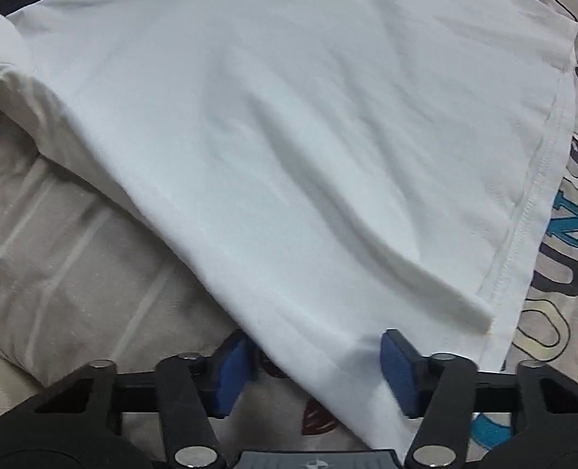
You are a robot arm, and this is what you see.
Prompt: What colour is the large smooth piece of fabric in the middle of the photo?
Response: It is white.

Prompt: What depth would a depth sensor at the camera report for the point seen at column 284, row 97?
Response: 207 millimeters

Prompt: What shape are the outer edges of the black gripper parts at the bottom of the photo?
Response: They are bumpy, with rounded, knob-like ridges.

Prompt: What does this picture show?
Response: A close-up view of a piece of white fabric lying over other patterned and greyish-brown cloth, with a dark gripper at the bottom edge.

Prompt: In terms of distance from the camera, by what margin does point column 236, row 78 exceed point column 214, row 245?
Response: 48 millimeters

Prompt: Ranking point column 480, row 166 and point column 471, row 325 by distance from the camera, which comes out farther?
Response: Point column 480, row 166

